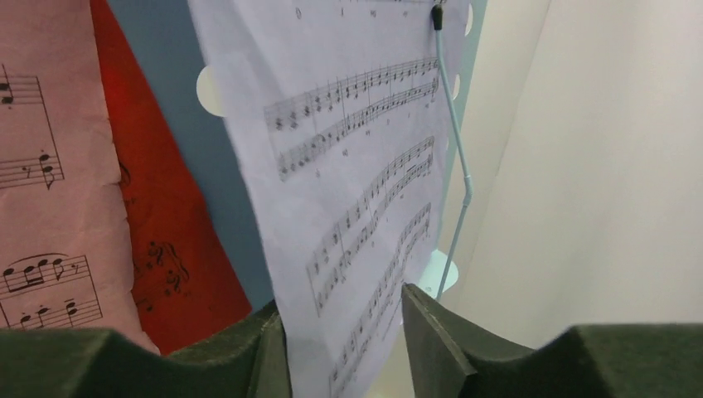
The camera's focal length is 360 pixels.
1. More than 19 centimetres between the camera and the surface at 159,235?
No
